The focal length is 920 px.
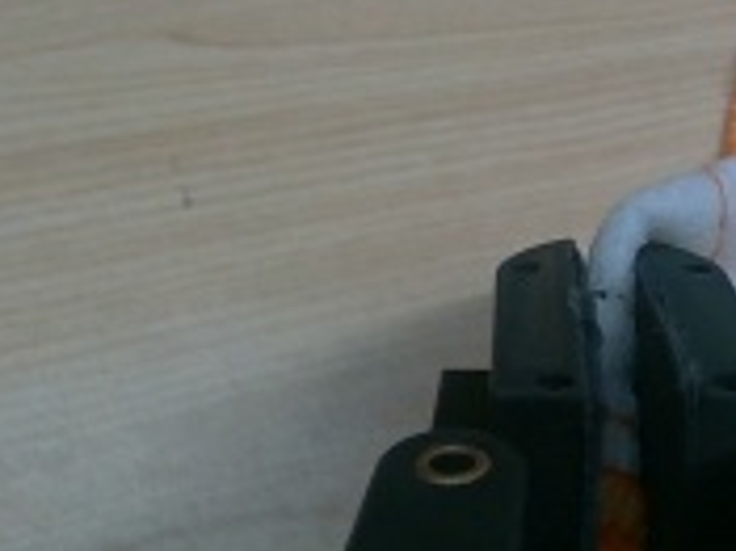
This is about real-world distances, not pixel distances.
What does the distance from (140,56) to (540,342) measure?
0.414 feet

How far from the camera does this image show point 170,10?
193 millimetres

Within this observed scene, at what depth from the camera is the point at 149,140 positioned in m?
0.175

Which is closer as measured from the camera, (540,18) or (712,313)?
(712,313)

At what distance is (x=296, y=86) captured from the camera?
18.2 cm

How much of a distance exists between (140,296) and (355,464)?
0.046 m

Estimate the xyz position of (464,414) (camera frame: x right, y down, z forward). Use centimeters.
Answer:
(1.0, 1.3, 8.7)

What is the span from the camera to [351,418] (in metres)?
0.145

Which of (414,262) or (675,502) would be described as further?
(414,262)

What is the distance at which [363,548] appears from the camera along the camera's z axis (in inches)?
2.50

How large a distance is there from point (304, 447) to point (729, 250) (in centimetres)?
7.1

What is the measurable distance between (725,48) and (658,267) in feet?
0.362

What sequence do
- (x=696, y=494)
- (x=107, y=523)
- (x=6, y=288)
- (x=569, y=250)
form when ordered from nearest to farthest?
(x=696, y=494)
(x=569, y=250)
(x=107, y=523)
(x=6, y=288)

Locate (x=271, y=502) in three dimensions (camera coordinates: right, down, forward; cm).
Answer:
(-1.4, 3.4, 13.8)

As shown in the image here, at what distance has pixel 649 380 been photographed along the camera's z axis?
8.9 cm

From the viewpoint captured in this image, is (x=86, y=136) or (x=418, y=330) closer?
(x=418, y=330)

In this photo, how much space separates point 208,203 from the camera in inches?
6.58

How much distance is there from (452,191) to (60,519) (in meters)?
0.083

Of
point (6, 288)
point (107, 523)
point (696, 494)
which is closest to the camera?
point (696, 494)

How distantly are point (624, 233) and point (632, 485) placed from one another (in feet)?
0.113

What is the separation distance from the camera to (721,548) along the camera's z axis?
0.244 feet

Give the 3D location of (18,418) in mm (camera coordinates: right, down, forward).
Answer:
(-51, 22, 146)

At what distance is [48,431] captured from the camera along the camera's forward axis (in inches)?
5.71
